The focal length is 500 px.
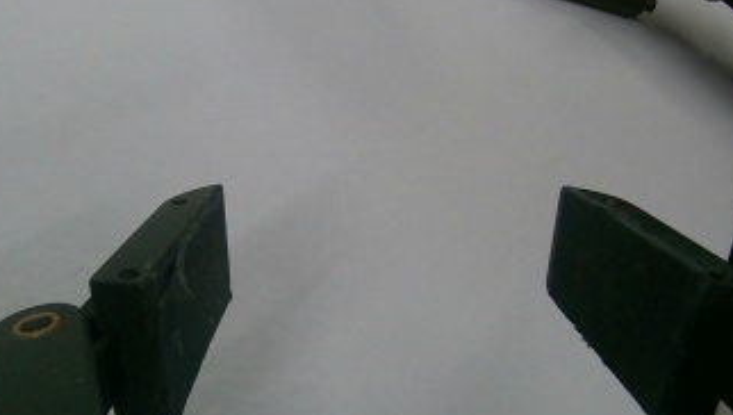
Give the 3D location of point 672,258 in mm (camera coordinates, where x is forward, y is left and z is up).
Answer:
(78, -47, -8)

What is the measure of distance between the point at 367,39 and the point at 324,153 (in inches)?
3.25

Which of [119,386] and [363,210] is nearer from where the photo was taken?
[119,386]

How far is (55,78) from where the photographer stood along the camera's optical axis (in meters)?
0.169

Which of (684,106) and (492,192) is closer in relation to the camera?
(492,192)

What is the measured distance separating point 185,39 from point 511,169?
15.8 cm

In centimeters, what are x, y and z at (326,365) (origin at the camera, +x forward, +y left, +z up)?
(15.4, 1.3, -5.0)

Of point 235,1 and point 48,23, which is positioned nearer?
point 48,23

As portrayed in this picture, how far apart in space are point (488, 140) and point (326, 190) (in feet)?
0.317

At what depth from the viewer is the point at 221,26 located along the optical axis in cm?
21.4

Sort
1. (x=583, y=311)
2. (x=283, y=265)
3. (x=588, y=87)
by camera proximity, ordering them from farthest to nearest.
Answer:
(x=588, y=87)
(x=283, y=265)
(x=583, y=311)

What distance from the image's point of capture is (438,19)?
0.286 meters

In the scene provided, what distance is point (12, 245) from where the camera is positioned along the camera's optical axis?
0.443 ft

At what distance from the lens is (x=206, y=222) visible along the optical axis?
85 millimetres

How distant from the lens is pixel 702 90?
1.221 ft

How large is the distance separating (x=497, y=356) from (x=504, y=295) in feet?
0.087

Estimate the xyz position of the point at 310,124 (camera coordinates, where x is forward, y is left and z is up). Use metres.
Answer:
(0.205, 0.023, 0.034)

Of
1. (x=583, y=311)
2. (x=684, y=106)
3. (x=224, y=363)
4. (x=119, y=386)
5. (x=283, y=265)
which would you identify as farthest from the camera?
(x=684, y=106)

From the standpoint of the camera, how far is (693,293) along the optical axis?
7.4 cm

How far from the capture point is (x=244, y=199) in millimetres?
174

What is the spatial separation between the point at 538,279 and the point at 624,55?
224 mm

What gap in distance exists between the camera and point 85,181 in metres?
0.154

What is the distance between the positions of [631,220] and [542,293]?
0.127 m
